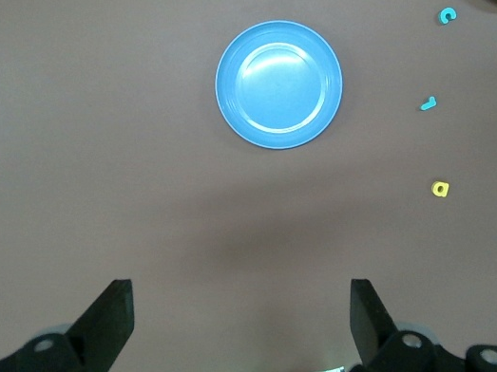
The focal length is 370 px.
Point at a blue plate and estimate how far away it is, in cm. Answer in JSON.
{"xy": [278, 72], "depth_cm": 58.5}
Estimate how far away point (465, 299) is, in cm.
65.4
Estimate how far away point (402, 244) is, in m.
0.637
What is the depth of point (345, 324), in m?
0.658
